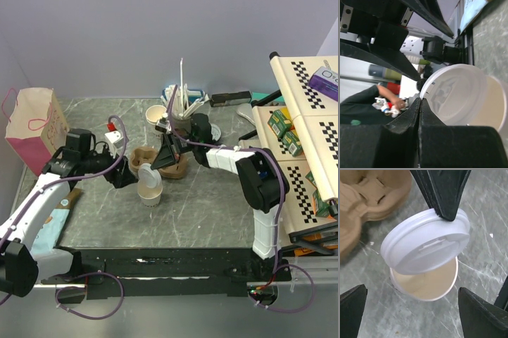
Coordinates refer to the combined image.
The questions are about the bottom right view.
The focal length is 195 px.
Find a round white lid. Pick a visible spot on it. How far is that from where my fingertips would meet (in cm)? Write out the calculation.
Where the fingertips would meet: at (411, 291), depth ≈ 14.9 cm
Round white lid: at (426, 242), depth ≈ 14.9 cm
Forward = object depth - fingertip depth = 14.9 - 14.9 = 0.0 cm
Right of the fingertips ≈ 1.2 cm
Down from the fingertips ≈ -3.8 cm
Straight-line distance = √(forward² + right² + down²) = √(0.0² + 1.2² + (-3.8)²) = 4.0 cm
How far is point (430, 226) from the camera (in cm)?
14.9
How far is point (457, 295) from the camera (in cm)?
36.2
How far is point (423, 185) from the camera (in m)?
0.146
